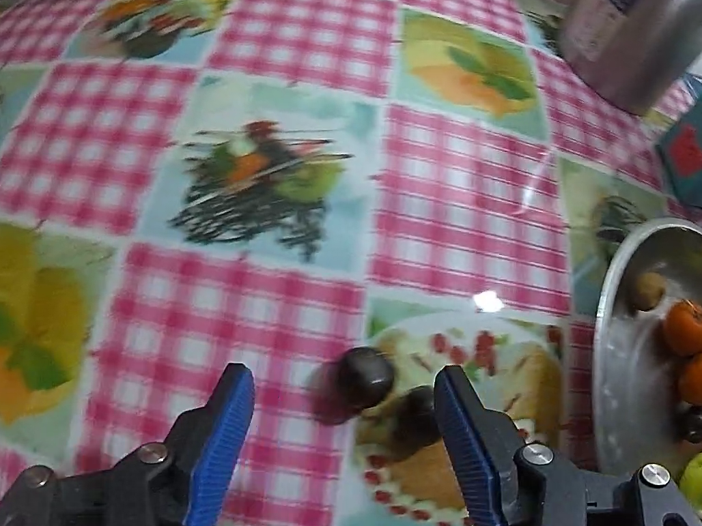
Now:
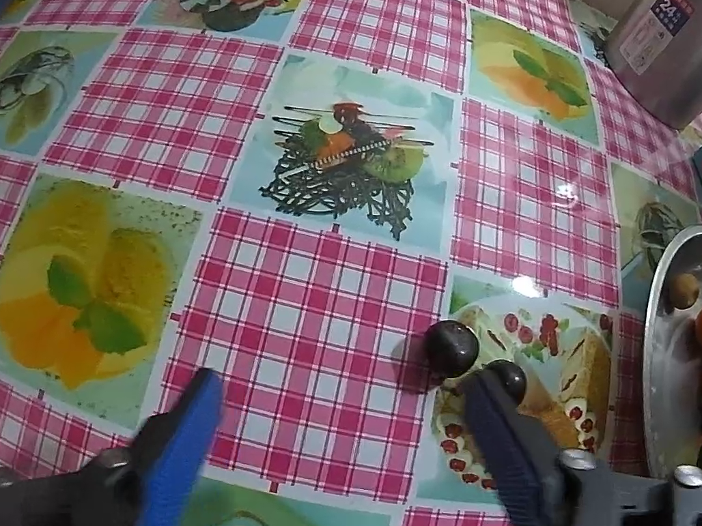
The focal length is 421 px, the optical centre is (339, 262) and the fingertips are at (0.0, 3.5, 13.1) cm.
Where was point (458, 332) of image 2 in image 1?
[371, 360]
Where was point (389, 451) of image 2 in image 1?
[308, 484]
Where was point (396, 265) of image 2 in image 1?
[308, 290]
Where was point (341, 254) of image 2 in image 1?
[250, 282]
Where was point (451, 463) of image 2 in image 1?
[375, 495]
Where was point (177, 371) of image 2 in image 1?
[97, 406]
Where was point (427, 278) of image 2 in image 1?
[343, 301]
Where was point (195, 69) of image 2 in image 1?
[115, 100]
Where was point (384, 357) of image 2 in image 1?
[297, 387]
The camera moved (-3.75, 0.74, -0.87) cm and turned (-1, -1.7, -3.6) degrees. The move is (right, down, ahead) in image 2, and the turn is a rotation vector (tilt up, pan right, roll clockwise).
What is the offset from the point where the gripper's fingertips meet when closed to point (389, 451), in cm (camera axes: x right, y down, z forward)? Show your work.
In image 1: (308, 484)
Lens distortion: too large to triangulate
Depth ~ 17.5 cm
Right of the camera ~ 2.2 cm
Down from the camera ~ 8.5 cm
From the fingertips = (right, down, depth) - fingertips = (2.2, 8.5, 17.5) - (0.0, 3.5, 13.1) = (2.2, 5.0, 4.4) cm
If I closed now, would that point be between the fingertips? no
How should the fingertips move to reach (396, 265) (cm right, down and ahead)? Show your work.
In image 1: (308, 290)
Lens distortion: small
Without the rotation = (308, 290) rotated by (1, 1.7, 3.6) degrees = (319, 281)
Parallax in x = 319 - 396 = -77 px
Pixels from centre = 319 - 339 = -20 px
Depth = (focal length * move right - pixels from centre * move ahead) / parallax = (421 * (-3.75) - (-20) * (-0.87)) / (-77) = (-1578.75 - 17.4) / (-77) = -1596.15 / (-77) = 20.7 cm
Right of the camera = (x - centre x) * depth / focal length = (396 - 339) * 20.7 / 421 = 2.8 cm
Down from the camera = (y - centre y) * depth / focal length = (265 - 262) * 20.7 / 421 = 0.1 cm
From the fingertips = (right, down, depth) - fingertips = (2.8, 0.1, 20.7) - (0.0, 3.5, 13.1) = (2.8, -3.4, 7.6) cm
If I closed now, would that point be between the fingertips? no
